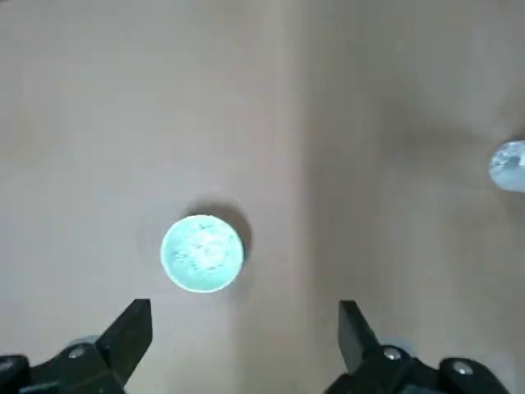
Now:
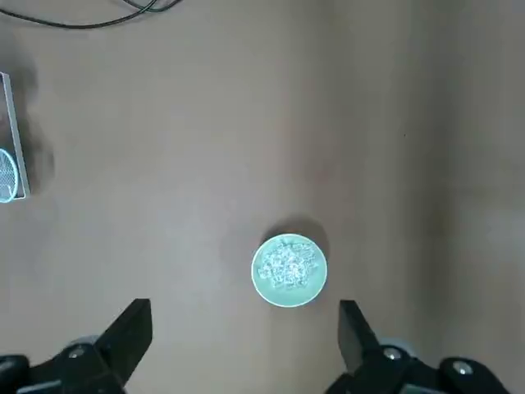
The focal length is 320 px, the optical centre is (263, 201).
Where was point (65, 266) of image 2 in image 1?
out of view
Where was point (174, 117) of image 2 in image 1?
[69, 99]
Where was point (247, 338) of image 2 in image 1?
[169, 328]
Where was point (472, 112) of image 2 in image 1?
[389, 74]
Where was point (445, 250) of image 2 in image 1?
[370, 224]
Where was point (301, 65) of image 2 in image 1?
[200, 33]
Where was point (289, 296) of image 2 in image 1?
[204, 282]
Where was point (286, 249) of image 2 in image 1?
[199, 233]
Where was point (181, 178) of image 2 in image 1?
[84, 164]
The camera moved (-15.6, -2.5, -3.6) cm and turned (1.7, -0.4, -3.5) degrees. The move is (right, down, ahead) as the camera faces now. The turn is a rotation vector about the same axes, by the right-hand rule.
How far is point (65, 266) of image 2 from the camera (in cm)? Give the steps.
In image 1: out of view, so can't triangulate
Depth by eye ≈ 61.7 cm
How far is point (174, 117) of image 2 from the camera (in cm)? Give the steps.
In image 1: (69, 99)
Lens distortion: small
With the camera's turn undone = (69, 99) rotated by (-1.7, 0.4, 3.5) degrees = (80, 98)
Parallax in x = 80 - 174 = -94 px
Pixels from centre = 80 - 263 = -183 px
Depth = (focal length × move right - pixels from centre × move ahead) / parallax = (320 × (-15.6) - (-183) × (-3.6)) / (-94) = (-4992 - 658.8) / (-94) = -5650.8 / (-94) = 60.1 cm
